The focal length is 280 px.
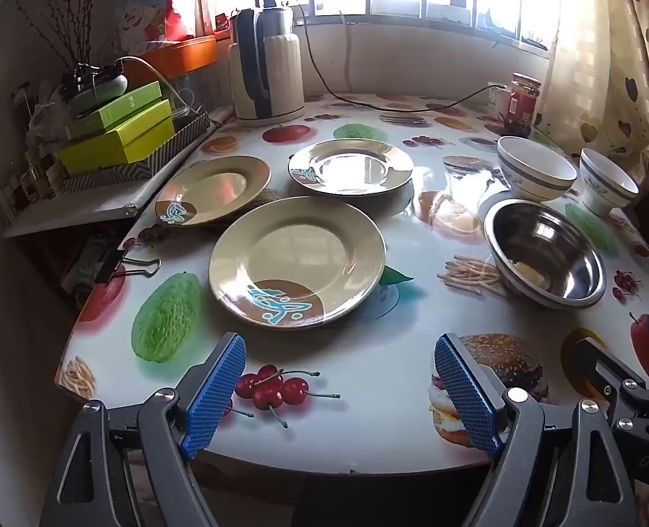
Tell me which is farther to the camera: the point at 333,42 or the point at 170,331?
the point at 333,42

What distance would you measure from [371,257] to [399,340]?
0.072 metres

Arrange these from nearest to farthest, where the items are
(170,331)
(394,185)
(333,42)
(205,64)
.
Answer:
(170,331) → (394,185) → (205,64) → (333,42)

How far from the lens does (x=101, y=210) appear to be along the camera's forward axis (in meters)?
0.352

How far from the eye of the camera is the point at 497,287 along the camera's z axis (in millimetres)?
206

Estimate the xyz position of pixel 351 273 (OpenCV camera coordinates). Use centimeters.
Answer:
(2.1, 0.8, 22.1)

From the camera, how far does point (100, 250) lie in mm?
610

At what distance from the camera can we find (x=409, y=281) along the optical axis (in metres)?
0.219

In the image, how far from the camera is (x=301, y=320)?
0.189 meters

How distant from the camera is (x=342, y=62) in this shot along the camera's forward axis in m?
0.586

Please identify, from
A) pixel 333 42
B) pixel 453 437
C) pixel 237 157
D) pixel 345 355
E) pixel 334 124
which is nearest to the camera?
pixel 453 437

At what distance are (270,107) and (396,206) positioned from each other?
34.1 centimetres

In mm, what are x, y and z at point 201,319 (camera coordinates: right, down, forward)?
(-99, 45, 208)

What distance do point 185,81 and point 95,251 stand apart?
518 mm

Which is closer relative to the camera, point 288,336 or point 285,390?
point 285,390

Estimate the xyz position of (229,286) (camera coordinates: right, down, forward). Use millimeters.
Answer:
(-75, 18, 216)

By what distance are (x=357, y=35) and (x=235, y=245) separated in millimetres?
635

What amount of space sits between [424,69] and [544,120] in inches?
13.76

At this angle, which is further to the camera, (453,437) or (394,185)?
(394,185)

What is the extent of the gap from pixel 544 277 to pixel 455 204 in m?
0.127

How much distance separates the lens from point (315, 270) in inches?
9.04

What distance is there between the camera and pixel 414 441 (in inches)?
5.37

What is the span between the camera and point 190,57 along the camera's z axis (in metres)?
0.445
